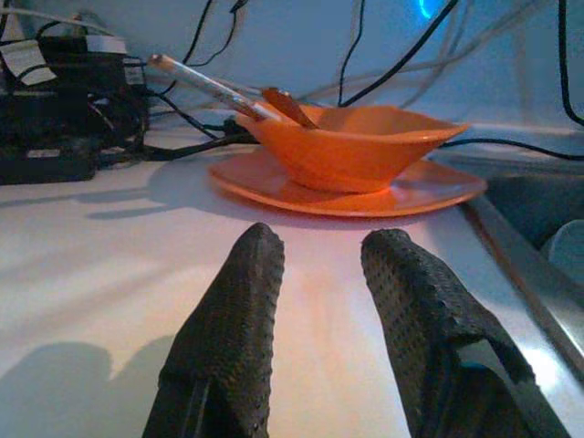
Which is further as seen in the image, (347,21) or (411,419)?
(347,21)

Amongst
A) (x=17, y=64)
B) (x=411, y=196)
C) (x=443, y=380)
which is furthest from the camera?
(x=17, y=64)

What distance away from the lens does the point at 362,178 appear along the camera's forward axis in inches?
11.11

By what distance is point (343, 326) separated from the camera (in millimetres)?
156

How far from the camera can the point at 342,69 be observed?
49.5cm

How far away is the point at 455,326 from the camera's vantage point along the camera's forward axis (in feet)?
0.201

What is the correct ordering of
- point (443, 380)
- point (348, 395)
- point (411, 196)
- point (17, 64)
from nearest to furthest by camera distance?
1. point (443, 380)
2. point (348, 395)
3. point (411, 196)
4. point (17, 64)

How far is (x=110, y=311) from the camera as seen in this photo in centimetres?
16.6

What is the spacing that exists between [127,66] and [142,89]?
3.7cm

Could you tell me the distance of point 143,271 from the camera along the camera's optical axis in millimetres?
198

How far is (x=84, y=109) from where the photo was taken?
449 mm

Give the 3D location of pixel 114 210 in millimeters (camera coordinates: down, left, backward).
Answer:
(-8, 135, -273)

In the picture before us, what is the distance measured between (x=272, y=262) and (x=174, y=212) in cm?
20.4

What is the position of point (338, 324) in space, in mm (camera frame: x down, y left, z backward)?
(44, -18, -157)

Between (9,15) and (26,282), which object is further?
(9,15)

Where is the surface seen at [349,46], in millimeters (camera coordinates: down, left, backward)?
(-232, -71, -483)

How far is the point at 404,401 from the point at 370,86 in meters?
0.427

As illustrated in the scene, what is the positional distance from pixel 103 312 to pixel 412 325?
0.146 m

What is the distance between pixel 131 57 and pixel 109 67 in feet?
0.156

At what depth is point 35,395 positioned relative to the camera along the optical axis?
12.4cm

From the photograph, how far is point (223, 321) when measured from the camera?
0.213 ft

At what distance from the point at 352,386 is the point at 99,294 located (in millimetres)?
127

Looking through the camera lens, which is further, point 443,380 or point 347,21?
point 347,21
